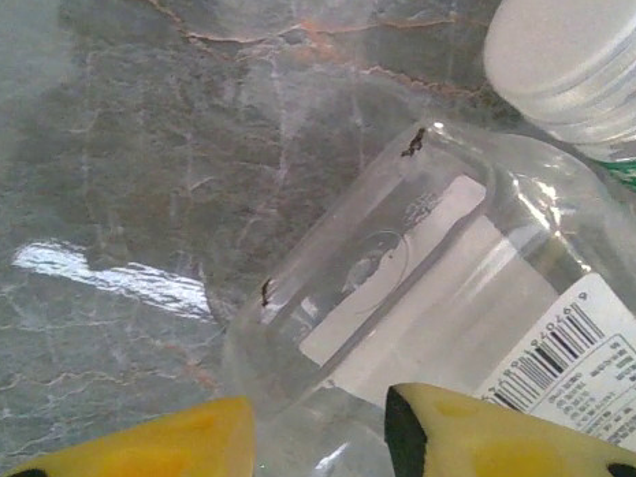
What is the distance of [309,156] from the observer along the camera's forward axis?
0.129m

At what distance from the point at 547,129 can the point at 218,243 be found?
78mm

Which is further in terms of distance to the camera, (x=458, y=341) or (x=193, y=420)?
(x=458, y=341)

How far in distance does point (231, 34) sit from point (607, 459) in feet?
0.328

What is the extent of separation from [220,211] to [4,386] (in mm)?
66

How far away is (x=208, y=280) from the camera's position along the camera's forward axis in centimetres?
13.4

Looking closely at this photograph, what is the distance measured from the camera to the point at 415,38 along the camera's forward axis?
12.5 centimetres

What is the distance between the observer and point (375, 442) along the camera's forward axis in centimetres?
11.7

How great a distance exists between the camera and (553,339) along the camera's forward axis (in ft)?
0.348

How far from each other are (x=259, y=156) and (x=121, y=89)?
33mm

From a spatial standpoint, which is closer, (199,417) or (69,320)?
(199,417)

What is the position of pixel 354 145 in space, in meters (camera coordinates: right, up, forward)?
(0.009, 0.023, 0.131)

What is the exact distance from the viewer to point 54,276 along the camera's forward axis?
122 millimetres

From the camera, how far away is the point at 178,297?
0.438 feet

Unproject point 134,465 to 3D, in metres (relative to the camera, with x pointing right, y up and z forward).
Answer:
(-0.024, -0.030, 0.073)

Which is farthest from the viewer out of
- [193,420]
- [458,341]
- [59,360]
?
[59,360]

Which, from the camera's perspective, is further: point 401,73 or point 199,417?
point 401,73

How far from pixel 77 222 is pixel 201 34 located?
0.050m

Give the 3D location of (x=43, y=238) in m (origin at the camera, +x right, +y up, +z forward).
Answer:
(-0.061, 0.000, 0.118)

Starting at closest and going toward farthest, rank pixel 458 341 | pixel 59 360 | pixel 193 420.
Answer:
pixel 193 420
pixel 458 341
pixel 59 360

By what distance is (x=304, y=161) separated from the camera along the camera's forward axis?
0.424ft

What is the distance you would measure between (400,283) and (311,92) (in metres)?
0.048

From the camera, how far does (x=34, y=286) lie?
0.122m
